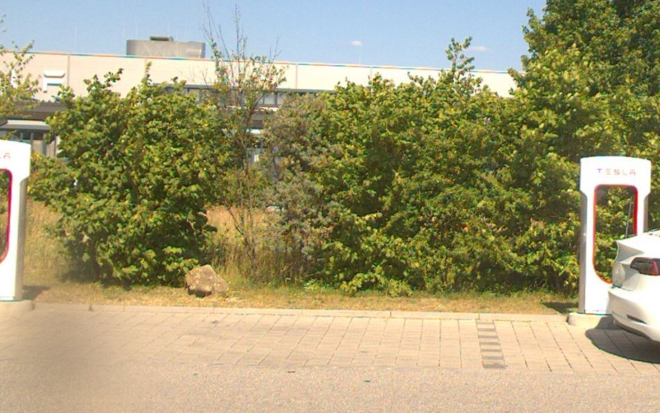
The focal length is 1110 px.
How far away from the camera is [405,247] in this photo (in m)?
14.5

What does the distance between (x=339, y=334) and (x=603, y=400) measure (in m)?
3.95

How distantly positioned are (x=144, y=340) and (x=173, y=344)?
39 centimetres

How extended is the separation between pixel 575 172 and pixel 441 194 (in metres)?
1.78

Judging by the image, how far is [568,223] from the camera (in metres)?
14.3

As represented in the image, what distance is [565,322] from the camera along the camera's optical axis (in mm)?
12480

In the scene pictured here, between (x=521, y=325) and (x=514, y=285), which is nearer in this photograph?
(x=521, y=325)

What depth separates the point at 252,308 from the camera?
513 inches

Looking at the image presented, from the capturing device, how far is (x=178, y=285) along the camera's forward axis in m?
15.7

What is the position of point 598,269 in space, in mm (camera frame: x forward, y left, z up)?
(14325, -3508, -796)

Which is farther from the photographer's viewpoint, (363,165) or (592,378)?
(363,165)

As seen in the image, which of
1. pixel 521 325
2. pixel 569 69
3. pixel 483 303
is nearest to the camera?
pixel 521 325

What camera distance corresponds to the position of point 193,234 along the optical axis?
15.9 metres

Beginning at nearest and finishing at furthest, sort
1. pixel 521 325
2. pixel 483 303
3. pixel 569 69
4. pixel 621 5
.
pixel 521 325
pixel 483 303
pixel 569 69
pixel 621 5

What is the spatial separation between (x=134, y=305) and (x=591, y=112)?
19.9 ft

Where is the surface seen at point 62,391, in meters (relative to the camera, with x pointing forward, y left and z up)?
(8.39, 1.91, -1.27)

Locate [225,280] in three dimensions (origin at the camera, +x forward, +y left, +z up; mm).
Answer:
(15660, 1419, -965)

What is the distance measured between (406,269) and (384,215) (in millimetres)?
808

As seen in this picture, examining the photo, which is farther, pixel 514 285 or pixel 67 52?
pixel 67 52

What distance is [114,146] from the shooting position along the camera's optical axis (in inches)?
616

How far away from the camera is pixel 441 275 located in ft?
49.0

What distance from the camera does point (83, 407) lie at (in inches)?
310

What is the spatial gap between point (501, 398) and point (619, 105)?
24.5 ft
